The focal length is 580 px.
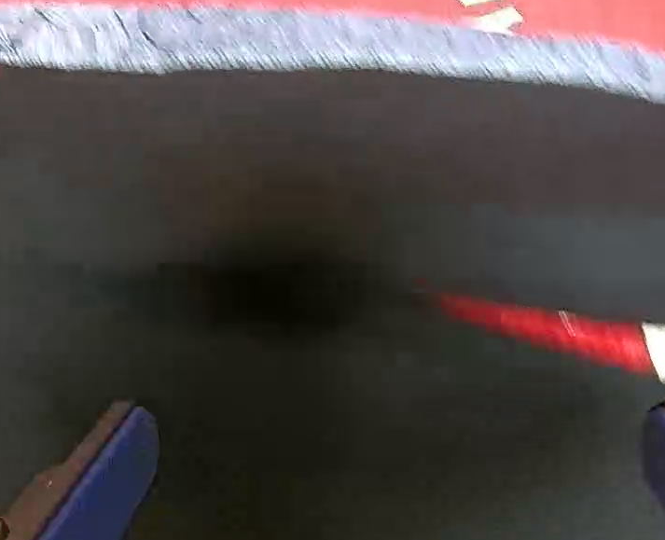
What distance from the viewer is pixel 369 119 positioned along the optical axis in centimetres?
21.9

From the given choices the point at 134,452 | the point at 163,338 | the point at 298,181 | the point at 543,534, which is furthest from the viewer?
the point at 298,181

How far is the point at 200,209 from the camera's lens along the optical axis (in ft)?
0.649

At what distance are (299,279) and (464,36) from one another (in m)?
0.145

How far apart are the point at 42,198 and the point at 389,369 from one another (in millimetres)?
144

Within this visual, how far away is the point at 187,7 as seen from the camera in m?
0.263

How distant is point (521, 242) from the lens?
191 millimetres

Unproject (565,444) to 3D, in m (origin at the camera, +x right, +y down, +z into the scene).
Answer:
(0.068, 0.053, 0.156)

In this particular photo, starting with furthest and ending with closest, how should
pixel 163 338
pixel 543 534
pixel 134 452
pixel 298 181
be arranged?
pixel 298 181 > pixel 163 338 > pixel 543 534 > pixel 134 452

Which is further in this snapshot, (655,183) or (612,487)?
(655,183)

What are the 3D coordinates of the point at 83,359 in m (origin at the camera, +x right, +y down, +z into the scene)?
(-0.078, 0.028, 0.166)

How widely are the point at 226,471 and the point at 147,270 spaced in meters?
0.070

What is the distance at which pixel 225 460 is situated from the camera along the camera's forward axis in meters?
0.155

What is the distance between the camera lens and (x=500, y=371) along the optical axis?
0.168m

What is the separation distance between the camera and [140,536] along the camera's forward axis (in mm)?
145

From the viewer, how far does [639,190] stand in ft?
0.666

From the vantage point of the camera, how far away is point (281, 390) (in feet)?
0.543

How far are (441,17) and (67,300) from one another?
0.226 meters

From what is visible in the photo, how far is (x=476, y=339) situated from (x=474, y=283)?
0.78 inches

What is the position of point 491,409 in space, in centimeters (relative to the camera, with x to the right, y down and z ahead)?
(4.7, 4.2, 16.3)

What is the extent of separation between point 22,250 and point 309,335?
0.108 meters

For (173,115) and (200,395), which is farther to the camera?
(173,115)
